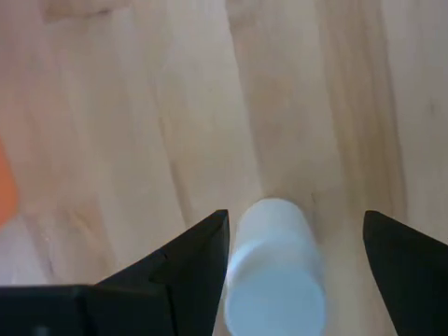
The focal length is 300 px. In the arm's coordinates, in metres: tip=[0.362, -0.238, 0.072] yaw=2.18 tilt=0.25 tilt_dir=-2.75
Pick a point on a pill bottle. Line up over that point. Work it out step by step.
Pill bottle: at (275, 266)
Spot straight below the gripper: (279, 187)
Offset right in the picture ~ -0.007 m
Offset up in the picture ~ -0.021 m
Picture right, in the arm's axes = (cos(yaw), sin(yaw)) = (cos(2.18), sin(2.18)) = (-0.572, 0.820)
Picture up, in the arm's axes = (-sin(yaw), cos(yaw)) = (-0.820, -0.572)
Move = offset right * picture right + offset up * picture up = -0.007 * (-0.572, 0.820) + (-0.021) * (-0.820, -0.572) = (0.021, 0.006) m
New position = tip + move = (0.362, -0.238) + (0.021, 0.006) = (0.383, -0.232) m
Length of the move = sqrt(0.021**2 + 0.006**2) = 0.022 m
Already lined up (within 0.02 m)? 0.022 >= 0.02, so no
